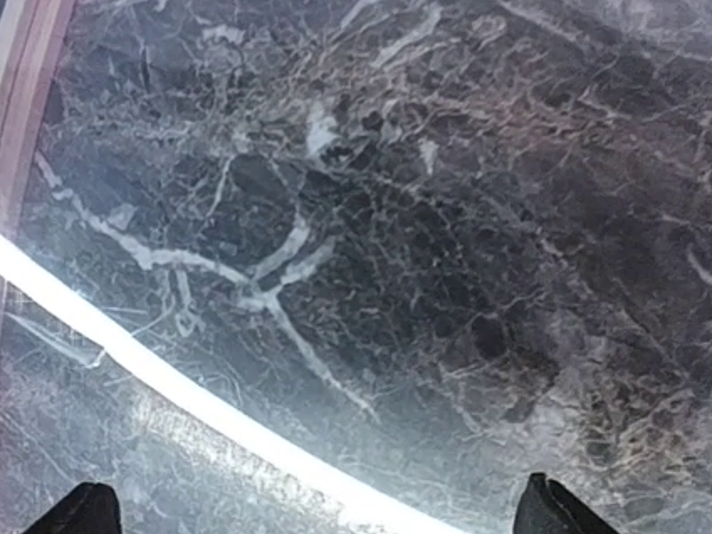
Operator: How far from the camera would you say the point at <46, 209> is? Answer in a sentence.
Robot: Seen from the camera, the point at <46, 209> lies at a depth of 7.6 inches.
Operator: how far apart the point at <603, 163> and the point at <46, 209>
Answer in a sentence.
Robot: The vector from the point at <603, 163> to the point at <46, 209> has a length of 7.3 inches.
Operator: What depth would a depth sensor at the camera report for the point at <590, 209>? Answer in a sentence.
Robot: Relative to the camera, the point at <590, 209> sits at a depth of 5.1 inches.
Operator: What distance separates the point at <603, 163> from the camera? Answer in a sentence.
Robot: The distance from the camera to the point at <603, 163> comes out to 5.0 inches.
Operator: how far is the point at <588, 398> from the point at <590, 209> in real life
Answer in a sentence.
Robot: The point at <588, 398> lies at a distance from the point at <590, 209> of about 1.8 inches.
Operator: Next: the point at <24, 303> or the point at <672, 182>, which is closer to the camera? Answer in a sentence.
Robot: In this photo, of the point at <24, 303> and the point at <672, 182>, the one closer to the camera is the point at <672, 182>.
